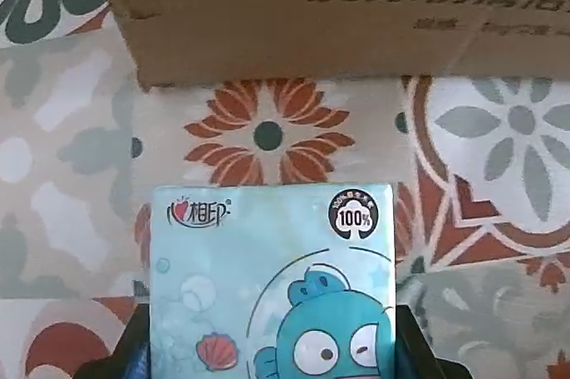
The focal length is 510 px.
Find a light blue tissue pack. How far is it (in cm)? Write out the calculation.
Pixel: (270, 284)
Endpoints: (151, 346), (393, 344)
Span in pixels = sqrt((393 - 151)**2 + (346 - 344)**2) = 242 px
True span ~ 4.9 cm
Distance from the camera = focal length * true span / span in pixels = 510 * 4.9 / 242 = 10.3 cm
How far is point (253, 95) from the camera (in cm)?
17.3
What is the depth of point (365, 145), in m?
0.17
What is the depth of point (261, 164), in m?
0.17
